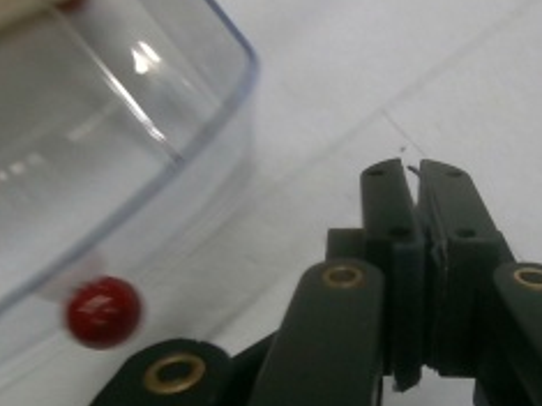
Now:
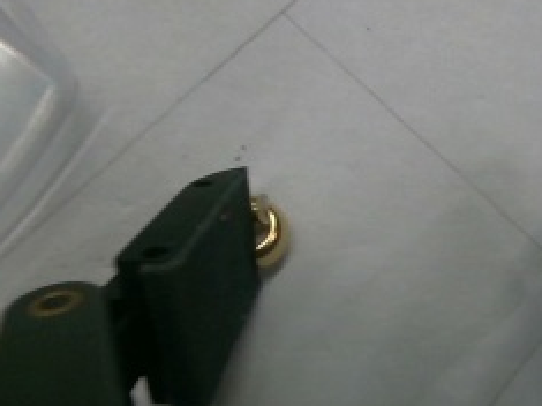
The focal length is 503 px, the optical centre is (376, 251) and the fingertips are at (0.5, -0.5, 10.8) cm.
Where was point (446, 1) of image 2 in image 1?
[493, 111]
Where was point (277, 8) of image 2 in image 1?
[378, 107]
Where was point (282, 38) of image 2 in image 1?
[380, 127]
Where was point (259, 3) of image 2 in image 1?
[367, 103]
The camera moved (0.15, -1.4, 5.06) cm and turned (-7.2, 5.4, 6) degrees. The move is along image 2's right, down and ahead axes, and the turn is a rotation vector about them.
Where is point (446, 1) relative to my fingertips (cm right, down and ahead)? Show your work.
Match in image 1: (493, 111)
Lens distortion: small, but there's too little parallax to triangulate reliably
Depth by eye ≈ 12.1 cm
Right of the camera = (x - centre x) · depth / focal length = (446 - 376) · 12.1 / 503 = 1.7 cm
Down from the camera = (y - centre y) · depth / focal length = (1 - 251) · 12.1 / 503 = -6.0 cm
Offset = (right, down, depth) - fingertips = (1.7, -6.0, 12.1) - (0.5, -0.5, 10.8) = (1.2, -5.5, 1.3) cm
Between the fingers? no
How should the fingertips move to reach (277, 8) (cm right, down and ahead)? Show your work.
Match in image 1: (378, 107)
Lens distortion: small
Corrected for the turn = (378, 107) rotated by (7.2, -5.4, -6) degrees = (310, 38)
Parallax in x = 310 - 277 = 33 px
Pixels from centre = 310 - 376 = -66 px
Depth = (focal length · move right - pixels from centre · move ahead) / parallax = (503 · 0.15 - (-66) · 5.06) / 33 = (75.45 - (-333.96)) / 33 = 409.41 / 33 = 12.4 cm
Right of the camera = (x - centre x) · depth / focal length = (277 - 376) · 12.4 / 503 = -2.4 cm
Down from the camera = (y - centre y) · depth / focal length = (8 - 251) · 12.4 / 503 = -6.0 cm
Offset = (right, down, depth) - fingertips = (-2.4, -6.0, 12.4) - (0.5, -0.5, 10.8) = (-2.9, -5.5, 1.6) cm
Between the fingers? no
